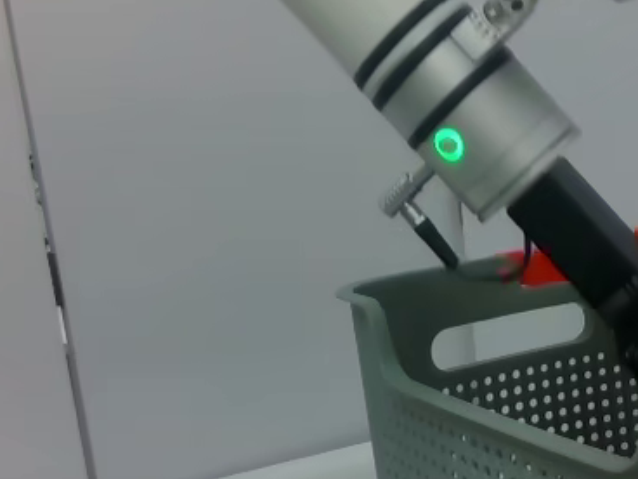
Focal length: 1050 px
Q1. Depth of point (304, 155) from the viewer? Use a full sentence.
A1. The z-distance from the camera to point (304, 155) is 0.914 m.

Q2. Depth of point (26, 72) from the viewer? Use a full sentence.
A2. The z-distance from the camera to point (26, 72) is 0.833 m.

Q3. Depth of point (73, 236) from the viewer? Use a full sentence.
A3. The z-distance from the camera to point (73, 236) is 0.854 m.

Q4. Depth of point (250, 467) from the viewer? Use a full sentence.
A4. The z-distance from the camera to point (250, 467) is 0.918 m.

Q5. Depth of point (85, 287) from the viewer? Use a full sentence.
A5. The z-distance from the camera to point (85, 287) is 0.860 m.

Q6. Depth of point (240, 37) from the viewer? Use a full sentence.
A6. The z-distance from the camera to point (240, 37) is 0.886 m.

